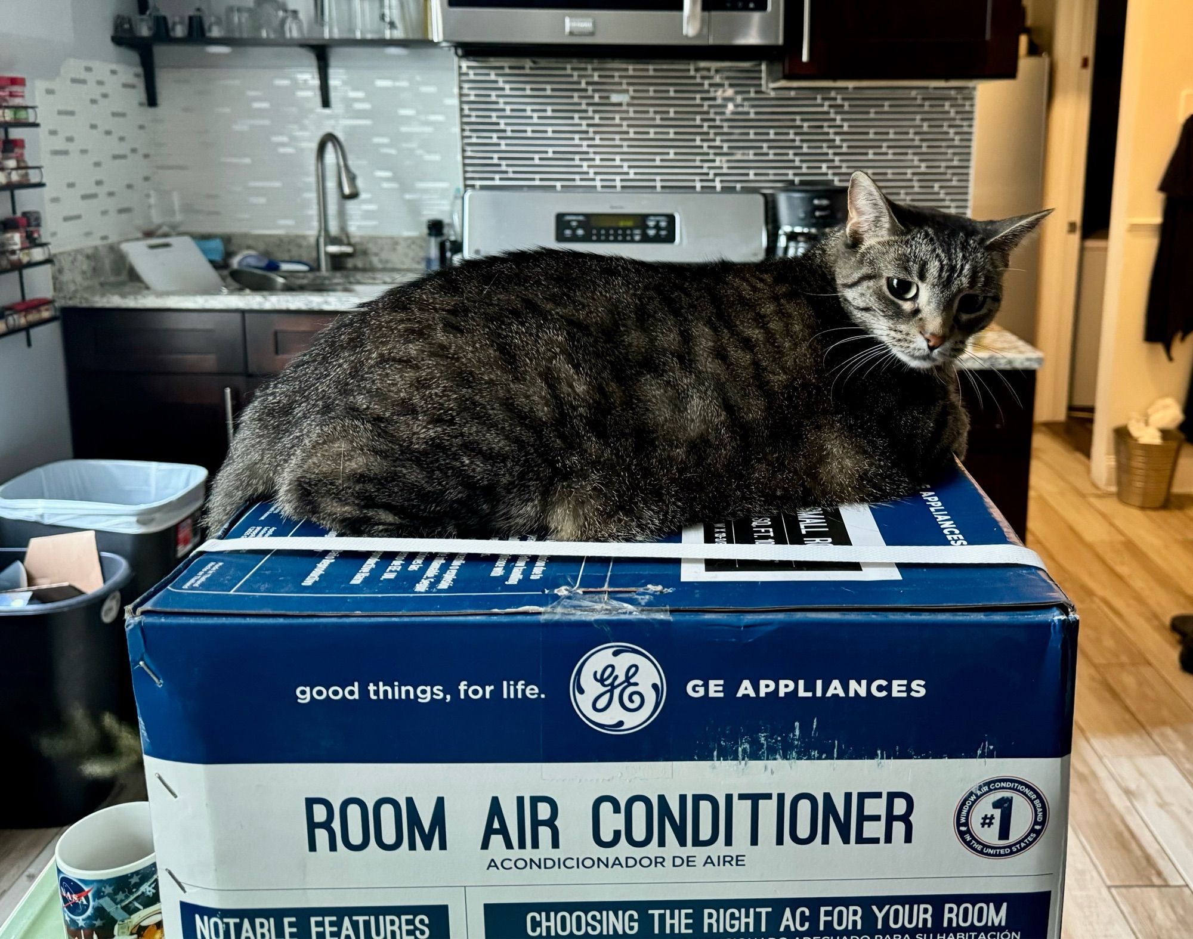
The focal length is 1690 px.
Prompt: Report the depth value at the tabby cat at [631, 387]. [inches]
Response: 38.6

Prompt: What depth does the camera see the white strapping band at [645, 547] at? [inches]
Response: 35.3

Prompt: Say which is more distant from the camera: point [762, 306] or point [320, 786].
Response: point [762, 306]

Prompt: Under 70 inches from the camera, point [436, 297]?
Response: Yes

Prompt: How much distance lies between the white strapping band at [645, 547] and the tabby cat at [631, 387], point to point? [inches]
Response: 4.8

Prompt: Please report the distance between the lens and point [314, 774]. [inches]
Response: 33.0

